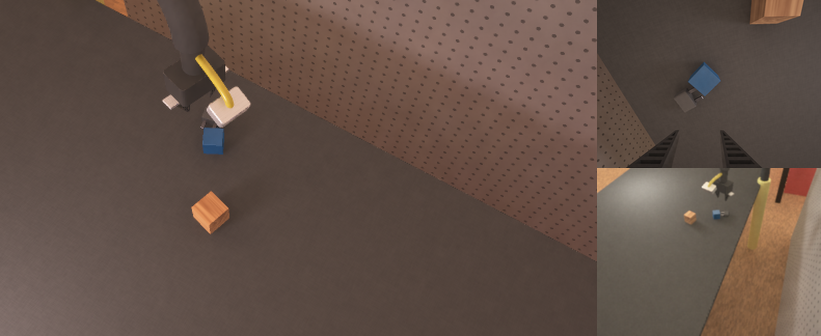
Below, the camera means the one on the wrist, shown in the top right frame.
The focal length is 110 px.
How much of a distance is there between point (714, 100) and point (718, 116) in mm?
41

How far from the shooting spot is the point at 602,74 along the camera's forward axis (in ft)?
1.748

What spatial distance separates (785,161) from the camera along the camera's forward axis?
294 mm

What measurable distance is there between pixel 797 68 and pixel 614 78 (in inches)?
13.87

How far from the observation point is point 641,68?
0.652 feet

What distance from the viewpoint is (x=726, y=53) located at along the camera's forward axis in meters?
0.196

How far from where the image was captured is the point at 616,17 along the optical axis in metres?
0.172

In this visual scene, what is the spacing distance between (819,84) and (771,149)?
0.621 feet

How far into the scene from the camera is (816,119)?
0.251m

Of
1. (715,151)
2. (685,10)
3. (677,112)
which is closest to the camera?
(685,10)

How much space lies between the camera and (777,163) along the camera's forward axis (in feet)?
0.971

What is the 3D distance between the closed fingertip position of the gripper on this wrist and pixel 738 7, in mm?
196

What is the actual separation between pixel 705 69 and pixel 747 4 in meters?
0.125

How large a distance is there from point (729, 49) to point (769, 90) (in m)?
0.120

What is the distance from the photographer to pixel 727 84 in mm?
215

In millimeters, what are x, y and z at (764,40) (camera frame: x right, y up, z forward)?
(100, 77, 191)

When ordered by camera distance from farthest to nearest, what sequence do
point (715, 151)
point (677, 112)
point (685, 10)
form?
point (715, 151) → point (677, 112) → point (685, 10)

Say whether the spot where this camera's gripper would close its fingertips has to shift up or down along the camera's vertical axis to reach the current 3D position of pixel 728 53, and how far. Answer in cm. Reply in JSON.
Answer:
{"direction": "up", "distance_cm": 11.2}

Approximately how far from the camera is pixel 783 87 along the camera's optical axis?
0.222 m

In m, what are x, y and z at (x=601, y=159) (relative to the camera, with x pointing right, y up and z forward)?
(-0.431, -0.305, 0.430)

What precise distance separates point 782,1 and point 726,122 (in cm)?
22.7

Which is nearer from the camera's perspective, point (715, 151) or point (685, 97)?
point (685, 97)

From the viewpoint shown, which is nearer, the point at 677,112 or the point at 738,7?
the point at 738,7

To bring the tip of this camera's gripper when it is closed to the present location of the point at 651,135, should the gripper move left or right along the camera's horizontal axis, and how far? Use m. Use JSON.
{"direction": "left", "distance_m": 0.123}

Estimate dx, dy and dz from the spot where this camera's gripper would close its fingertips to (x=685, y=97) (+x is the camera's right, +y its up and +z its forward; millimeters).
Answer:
(-33, 32, 74)

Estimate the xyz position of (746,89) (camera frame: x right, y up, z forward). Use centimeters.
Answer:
(7.7, -1.2, 22.0)

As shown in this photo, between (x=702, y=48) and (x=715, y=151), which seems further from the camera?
(x=715, y=151)
